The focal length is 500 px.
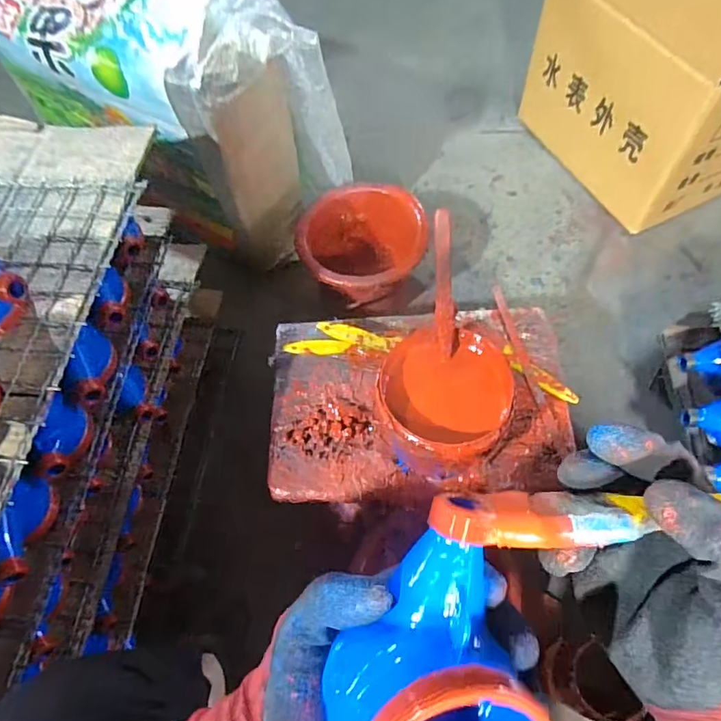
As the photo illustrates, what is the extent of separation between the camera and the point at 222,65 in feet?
2.246

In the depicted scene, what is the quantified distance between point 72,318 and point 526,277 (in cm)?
77.1

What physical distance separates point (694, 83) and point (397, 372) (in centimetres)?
64.7

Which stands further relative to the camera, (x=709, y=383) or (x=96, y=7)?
(x=96, y=7)

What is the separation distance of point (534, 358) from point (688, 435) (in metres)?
0.242

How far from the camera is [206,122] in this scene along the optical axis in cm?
72.1

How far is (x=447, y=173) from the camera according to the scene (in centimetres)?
114.1

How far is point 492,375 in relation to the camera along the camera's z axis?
54.0 centimetres

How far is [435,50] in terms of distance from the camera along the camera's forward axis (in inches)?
53.15

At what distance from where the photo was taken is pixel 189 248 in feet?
2.701

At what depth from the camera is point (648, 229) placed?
3.249ft

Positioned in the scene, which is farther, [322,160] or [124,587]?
[322,160]

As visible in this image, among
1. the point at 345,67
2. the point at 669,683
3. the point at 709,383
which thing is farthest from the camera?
the point at 345,67

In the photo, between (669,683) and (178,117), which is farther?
(178,117)

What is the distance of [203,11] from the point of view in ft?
2.303

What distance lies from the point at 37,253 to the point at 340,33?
106.9 centimetres

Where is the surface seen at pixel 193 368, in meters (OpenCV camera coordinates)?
(-0.270, 0.020, 0.818)

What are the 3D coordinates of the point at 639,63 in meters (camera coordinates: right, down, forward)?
(0.445, -0.462, 0.855)

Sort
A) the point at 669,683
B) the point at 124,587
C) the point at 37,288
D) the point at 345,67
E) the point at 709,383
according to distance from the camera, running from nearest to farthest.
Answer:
the point at 669,683, the point at 37,288, the point at 124,587, the point at 709,383, the point at 345,67

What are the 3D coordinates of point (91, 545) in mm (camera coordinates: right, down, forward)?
(-323, 226, 579)

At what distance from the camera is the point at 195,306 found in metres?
0.868

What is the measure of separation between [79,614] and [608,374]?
2.772 feet

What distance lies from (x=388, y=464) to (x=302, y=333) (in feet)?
0.837
